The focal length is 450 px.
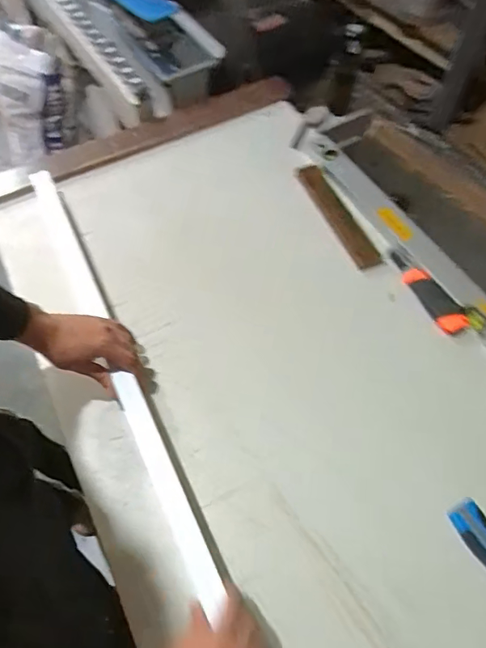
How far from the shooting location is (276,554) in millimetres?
563

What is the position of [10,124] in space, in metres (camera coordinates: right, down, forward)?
(-0.890, -0.757, 1.754)

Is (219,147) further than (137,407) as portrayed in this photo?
Yes

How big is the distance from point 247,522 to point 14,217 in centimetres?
69.1

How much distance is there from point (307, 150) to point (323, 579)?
0.77 m

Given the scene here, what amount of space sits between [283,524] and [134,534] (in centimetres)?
19.7

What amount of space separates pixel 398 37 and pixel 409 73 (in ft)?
0.65

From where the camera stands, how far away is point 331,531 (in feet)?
1.88

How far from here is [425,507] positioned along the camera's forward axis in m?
0.58

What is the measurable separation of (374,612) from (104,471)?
1.268 feet

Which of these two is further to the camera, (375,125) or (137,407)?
(375,125)

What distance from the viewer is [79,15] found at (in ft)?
3.84

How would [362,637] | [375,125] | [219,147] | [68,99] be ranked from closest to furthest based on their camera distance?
[362,637] → [219,147] → [68,99] → [375,125]

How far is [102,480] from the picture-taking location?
1.971ft

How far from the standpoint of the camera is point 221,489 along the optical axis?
0.59m

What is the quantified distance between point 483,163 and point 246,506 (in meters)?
1.85

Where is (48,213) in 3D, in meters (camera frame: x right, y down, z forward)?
(-0.363, -0.202, 0.841)

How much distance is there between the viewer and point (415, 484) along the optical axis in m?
0.59

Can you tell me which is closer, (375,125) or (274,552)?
(274,552)

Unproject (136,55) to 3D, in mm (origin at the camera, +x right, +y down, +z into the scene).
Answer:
(-241, -592, 1052)

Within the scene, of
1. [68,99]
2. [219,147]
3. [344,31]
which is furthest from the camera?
[68,99]

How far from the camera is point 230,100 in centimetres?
102.1

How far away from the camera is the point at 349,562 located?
1.828ft
